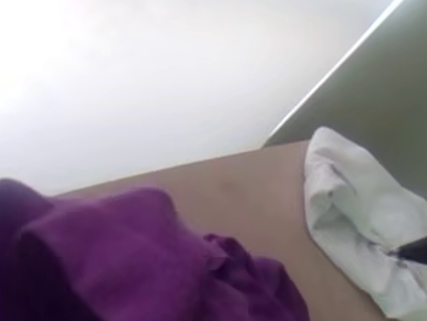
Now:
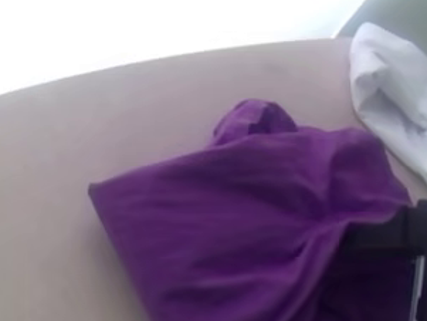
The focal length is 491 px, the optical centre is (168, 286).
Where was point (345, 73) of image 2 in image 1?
[300, 190]
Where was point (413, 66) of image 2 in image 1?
[367, 175]
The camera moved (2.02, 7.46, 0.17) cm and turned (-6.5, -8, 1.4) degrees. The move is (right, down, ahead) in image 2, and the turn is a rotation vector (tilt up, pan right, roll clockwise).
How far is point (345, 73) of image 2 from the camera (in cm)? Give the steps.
Same point in image 1: (300, 190)
Lens distortion: too large to triangulate
Depth by eye ~ 57.9 cm
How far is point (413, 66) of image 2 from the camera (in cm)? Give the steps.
Same point in image 1: (367, 175)
Lens distortion: too large to triangulate
Depth by eye ~ 57.1 cm
